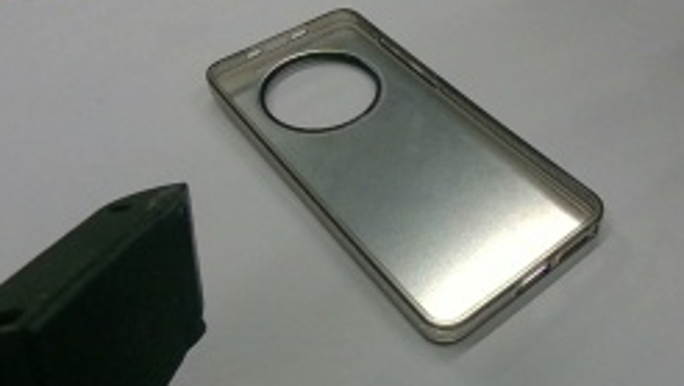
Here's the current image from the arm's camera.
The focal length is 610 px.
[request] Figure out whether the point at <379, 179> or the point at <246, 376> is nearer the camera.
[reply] point at <246, 376>
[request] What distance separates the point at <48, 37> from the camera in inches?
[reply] 13.0
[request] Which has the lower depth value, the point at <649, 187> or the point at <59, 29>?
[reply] point at <649, 187>
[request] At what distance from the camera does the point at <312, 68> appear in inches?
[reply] 11.4
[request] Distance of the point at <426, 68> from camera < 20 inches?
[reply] Yes
